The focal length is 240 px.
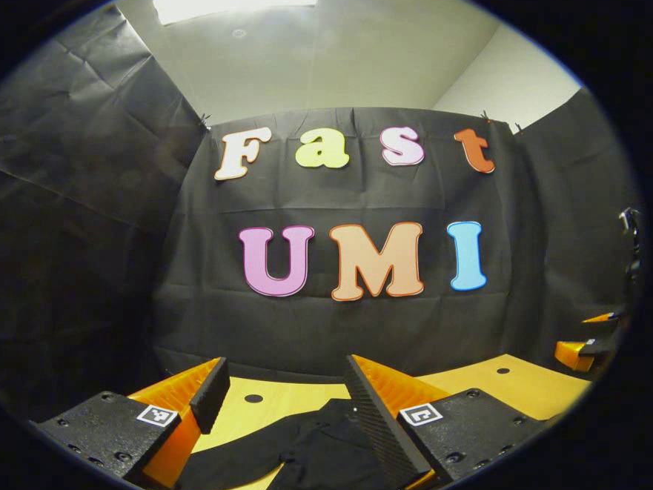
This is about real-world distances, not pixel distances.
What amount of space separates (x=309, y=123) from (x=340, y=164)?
1.006 feet

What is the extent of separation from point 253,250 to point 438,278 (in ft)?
2.285

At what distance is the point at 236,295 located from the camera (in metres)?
0.830

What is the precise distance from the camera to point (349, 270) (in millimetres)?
796

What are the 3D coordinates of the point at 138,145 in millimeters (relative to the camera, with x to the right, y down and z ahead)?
(-612, -392, 529)

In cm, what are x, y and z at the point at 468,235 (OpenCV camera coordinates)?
(54.2, -4.1, 77.0)

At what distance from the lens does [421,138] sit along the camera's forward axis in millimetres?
864

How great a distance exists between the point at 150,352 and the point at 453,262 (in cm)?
127.8

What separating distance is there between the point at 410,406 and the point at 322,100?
258.6 cm

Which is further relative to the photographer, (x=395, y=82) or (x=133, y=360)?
(x=395, y=82)

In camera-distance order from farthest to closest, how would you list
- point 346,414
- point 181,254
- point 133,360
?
point 181,254 → point 133,360 → point 346,414

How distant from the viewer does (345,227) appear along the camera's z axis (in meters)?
0.826

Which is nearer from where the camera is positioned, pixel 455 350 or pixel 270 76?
pixel 455 350

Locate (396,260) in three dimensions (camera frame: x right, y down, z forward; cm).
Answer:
(24.2, 6.0, 78.6)

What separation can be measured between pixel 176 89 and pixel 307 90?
1588mm

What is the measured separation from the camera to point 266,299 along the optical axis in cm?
81.4

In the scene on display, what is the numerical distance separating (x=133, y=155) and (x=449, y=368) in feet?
4.707

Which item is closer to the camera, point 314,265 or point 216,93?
point 314,265

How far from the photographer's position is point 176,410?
0.062 metres

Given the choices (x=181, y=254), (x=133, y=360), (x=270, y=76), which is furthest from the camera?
(x=270, y=76)

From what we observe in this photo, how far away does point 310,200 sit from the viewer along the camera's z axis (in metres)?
0.877

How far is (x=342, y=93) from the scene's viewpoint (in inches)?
73.62

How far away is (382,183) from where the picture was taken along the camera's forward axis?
2.808 ft
